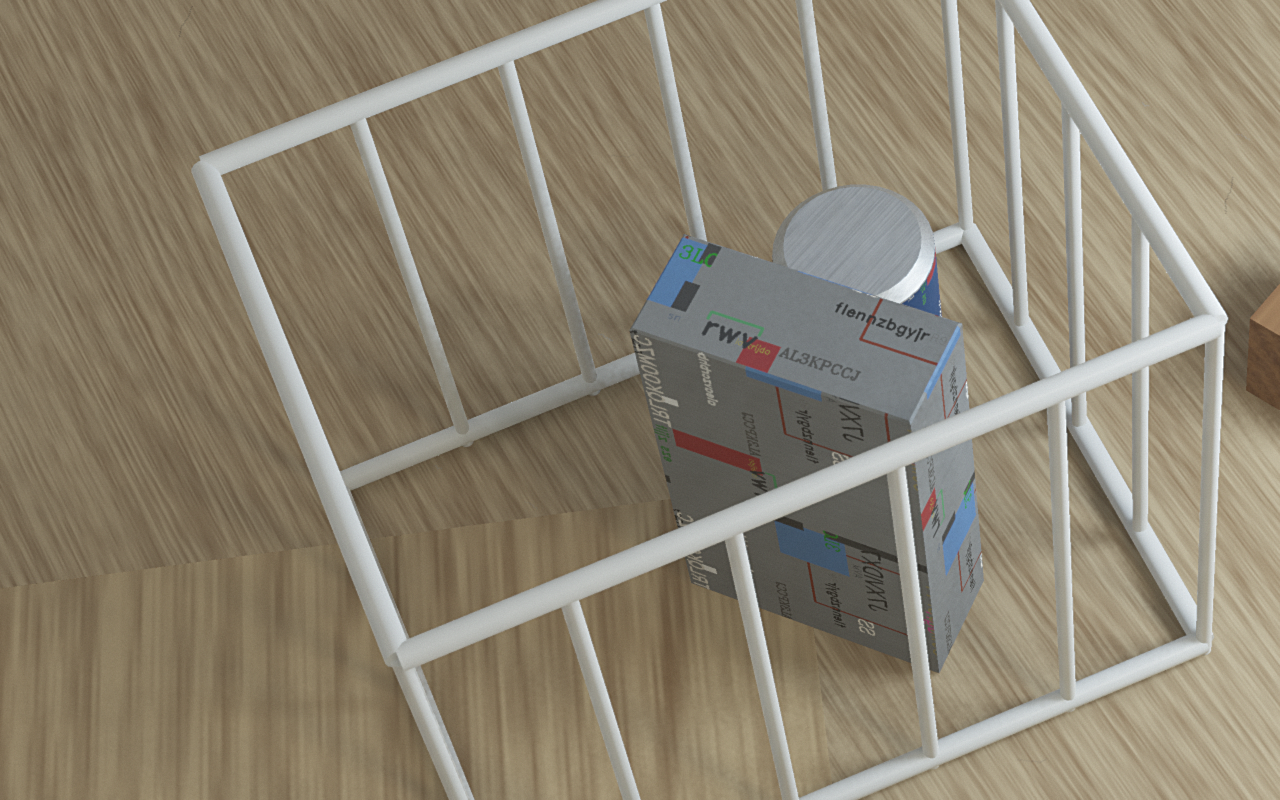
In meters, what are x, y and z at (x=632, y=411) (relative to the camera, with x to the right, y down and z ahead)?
(-0.003, 0.004, 1.147)

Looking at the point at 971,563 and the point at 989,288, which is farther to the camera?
the point at 989,288

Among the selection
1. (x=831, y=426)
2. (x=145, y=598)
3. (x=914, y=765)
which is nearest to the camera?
(x=831, y=426)

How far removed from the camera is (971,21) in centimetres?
122.4

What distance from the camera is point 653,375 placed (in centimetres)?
98.6

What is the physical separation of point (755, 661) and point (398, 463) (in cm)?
23.4

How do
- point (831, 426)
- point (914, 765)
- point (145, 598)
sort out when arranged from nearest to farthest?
1. point (831, 426)
2. point (914, 765)
3. point (145, 598)

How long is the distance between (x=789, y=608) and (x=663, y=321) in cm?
15.7

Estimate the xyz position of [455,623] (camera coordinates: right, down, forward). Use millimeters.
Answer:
(-52, 63, 873)

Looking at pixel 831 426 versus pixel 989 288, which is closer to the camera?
pixel 831 426

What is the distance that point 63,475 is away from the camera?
3.823 ft

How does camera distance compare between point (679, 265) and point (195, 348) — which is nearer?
point (679, 265)

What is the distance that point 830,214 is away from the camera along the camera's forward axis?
3.336 feet

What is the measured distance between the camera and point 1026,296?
1119 mm

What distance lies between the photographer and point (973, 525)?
1048mm

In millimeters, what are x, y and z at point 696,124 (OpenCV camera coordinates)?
(22, -108, 1215)

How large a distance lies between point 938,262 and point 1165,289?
0.278 ft

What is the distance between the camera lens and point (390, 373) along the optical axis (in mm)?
1170

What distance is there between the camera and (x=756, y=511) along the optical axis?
88.0 cm

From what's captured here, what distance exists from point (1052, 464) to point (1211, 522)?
8.9 cm

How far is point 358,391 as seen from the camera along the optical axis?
3.832 feet

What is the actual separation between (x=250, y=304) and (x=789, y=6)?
14.55 inches

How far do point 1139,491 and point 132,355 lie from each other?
391 mm
